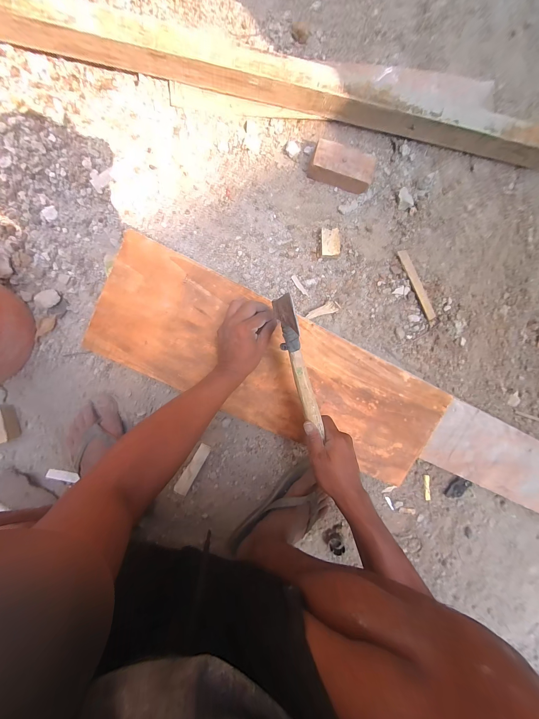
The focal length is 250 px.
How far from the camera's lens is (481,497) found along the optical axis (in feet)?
1.903

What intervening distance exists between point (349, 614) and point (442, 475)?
0.472 m

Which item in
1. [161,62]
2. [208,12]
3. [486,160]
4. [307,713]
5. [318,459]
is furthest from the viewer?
[486,160]

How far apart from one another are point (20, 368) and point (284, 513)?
0.550 metres

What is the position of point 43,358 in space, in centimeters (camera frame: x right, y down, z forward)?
(-41.7, -0.3, 45.8)

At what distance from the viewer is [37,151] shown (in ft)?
1.467

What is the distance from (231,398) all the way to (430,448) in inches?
17.13

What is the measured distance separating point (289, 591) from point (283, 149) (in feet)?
2.388

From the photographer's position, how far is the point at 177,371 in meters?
0.473

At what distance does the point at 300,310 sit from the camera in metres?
0.516

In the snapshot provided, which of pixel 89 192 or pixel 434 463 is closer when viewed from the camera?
pixel 89 192

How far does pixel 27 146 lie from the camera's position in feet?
1.458

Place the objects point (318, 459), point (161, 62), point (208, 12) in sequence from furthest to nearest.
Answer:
point (208, 12)
point (161, 62)
point (318, 459)

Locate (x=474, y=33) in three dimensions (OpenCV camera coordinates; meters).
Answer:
(0.456, -0.728, 0.554)

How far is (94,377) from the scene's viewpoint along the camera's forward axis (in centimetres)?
46.7

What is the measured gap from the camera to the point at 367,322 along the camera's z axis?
540 millimetres

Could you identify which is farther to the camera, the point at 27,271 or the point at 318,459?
the point at 27,271

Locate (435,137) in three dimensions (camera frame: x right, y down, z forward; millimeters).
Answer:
(342, -457, 511)

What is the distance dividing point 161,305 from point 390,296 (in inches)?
18.74

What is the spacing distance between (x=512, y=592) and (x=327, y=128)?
45.56 inches

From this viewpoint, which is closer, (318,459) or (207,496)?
(318,459)

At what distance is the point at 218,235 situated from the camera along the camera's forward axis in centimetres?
49.1

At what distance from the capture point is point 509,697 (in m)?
0.153
